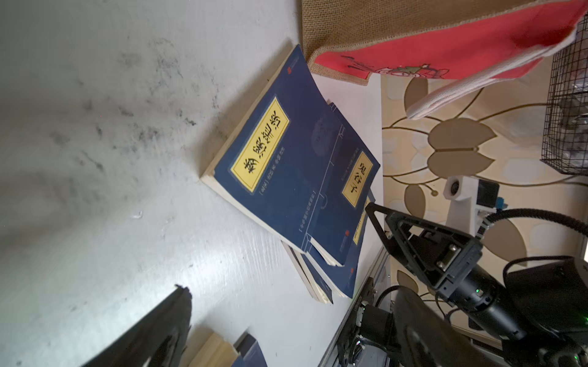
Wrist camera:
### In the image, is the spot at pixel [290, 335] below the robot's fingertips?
Yes.

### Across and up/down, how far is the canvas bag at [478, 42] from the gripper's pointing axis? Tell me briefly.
It's 18.9 cm right and 11.3 cm up.

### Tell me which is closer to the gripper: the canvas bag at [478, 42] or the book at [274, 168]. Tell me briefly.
It would be the book.

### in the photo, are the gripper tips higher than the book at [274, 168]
No.

